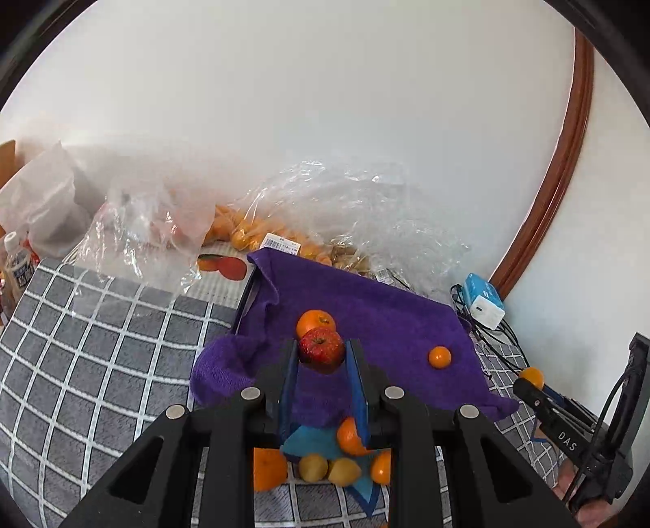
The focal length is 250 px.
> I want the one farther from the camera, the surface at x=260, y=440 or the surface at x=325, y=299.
The surface at x=325, y=299.
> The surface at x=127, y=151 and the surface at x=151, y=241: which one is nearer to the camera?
The surface at x=151, y=241.
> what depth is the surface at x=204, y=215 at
31.4 centimetres.
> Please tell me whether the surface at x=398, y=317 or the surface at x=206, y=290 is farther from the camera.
The surface at x=398, y=317.
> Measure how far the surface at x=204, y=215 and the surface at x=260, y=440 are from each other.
32.2 centimetres.
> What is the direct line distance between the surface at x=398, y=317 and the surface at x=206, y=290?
28.0 centimetres.
